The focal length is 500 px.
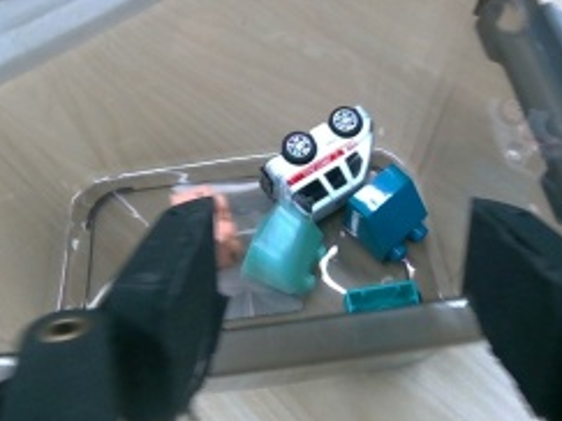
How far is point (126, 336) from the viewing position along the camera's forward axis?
0.232 ft

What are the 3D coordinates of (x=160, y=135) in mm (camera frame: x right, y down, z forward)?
(-73, -46, 307)

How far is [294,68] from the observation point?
25.7 cm

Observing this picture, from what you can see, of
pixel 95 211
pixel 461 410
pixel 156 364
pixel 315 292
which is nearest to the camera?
pixel 156 364

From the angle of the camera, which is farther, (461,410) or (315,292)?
(315,292)

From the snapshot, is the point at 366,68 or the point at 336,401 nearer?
the point at 336,401

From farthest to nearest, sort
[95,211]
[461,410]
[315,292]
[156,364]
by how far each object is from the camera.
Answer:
[95,211]
[315,292]
[461,410]
[156,364]

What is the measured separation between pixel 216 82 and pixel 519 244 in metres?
0.208

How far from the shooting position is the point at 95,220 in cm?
28.5

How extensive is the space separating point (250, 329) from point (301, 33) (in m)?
0.164

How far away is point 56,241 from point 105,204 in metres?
0.032

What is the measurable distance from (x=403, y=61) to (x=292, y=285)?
123mm

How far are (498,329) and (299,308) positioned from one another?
17.0cm

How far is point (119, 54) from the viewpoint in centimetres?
23.9

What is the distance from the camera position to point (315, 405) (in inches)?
9.13

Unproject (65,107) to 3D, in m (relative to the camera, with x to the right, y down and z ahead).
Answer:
(-0.112, -0.054, 0.264)

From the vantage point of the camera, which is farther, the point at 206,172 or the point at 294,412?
the point at 206,172

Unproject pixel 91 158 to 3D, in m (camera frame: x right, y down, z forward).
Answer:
(-0.113, -0.031, 0.303)

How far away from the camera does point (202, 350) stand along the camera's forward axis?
8.7 centimetres

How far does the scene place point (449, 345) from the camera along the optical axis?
0.118 metres

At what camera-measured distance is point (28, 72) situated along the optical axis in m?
0.235

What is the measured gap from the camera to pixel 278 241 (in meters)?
0.240

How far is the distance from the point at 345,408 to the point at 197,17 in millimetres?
190
